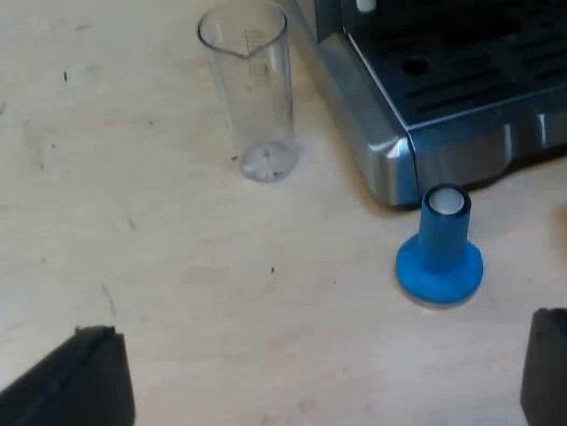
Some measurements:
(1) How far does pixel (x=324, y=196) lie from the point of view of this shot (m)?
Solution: ~0.437 m
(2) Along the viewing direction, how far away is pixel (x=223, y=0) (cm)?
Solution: ~60.0 cm
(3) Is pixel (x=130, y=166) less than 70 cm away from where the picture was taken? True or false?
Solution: True
